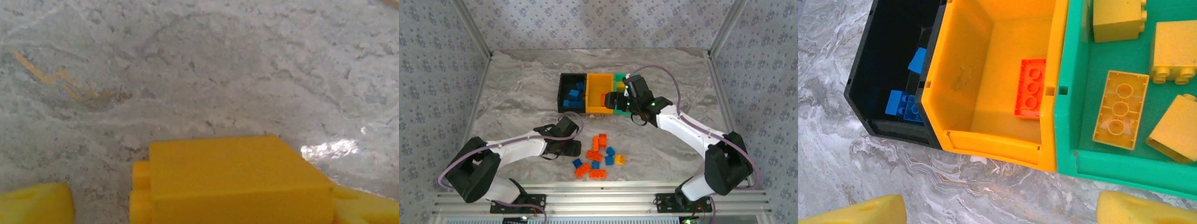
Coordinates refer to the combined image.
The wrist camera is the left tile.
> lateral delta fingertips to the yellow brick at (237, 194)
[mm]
right 11 mm
